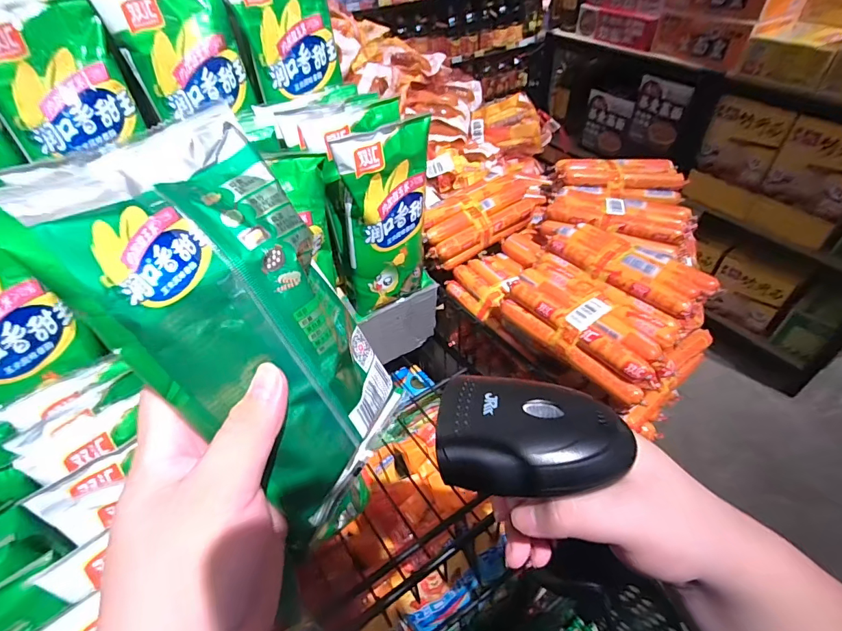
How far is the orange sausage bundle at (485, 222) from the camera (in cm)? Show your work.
Edge pixels: (425, 248), (545, 179)
Actual span ≈ 17.7 cm
Span in pixels = √((545 − 425)² + (248 − 179)²) = 138 px
Focal length ≈ 430 px
Depth = focal length × actual span ÷ span in pixels = 430 × 17.7 ÷ 138 = 55.2 cm
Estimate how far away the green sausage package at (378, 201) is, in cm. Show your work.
Edge pixels: (378, 127), (368, 314)
Actual span ≈ 19.4 cm
Span in pixels = √((378 − 368)² + (314 − 127)²) = 187 px
Depth = focal length × actual span ÷ span in pixels = 430 × 19.4 ÷ 187 = 44.6 cm
